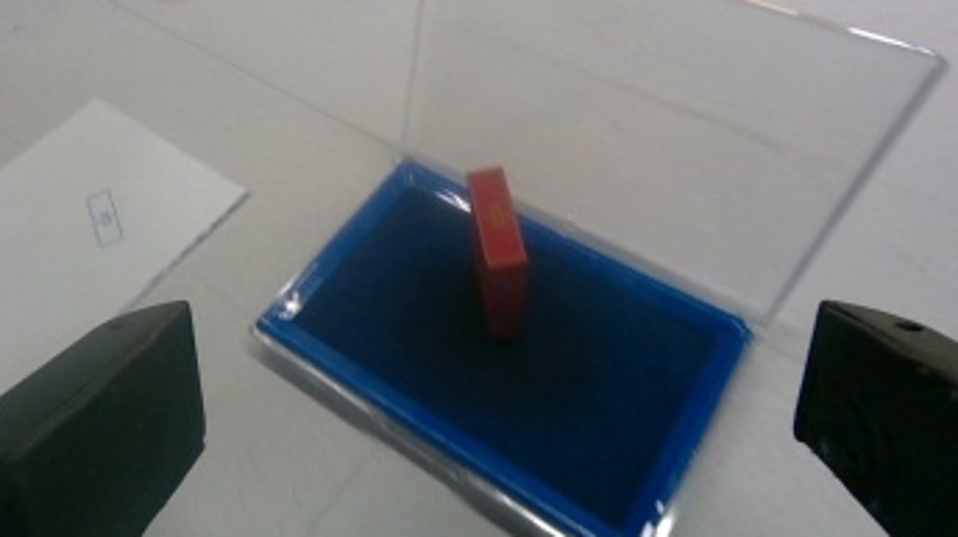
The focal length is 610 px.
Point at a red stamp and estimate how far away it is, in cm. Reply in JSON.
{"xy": [497, 249], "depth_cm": 15.4}
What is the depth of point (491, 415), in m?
0.175
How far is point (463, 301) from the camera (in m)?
0.195
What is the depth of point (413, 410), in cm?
17.8
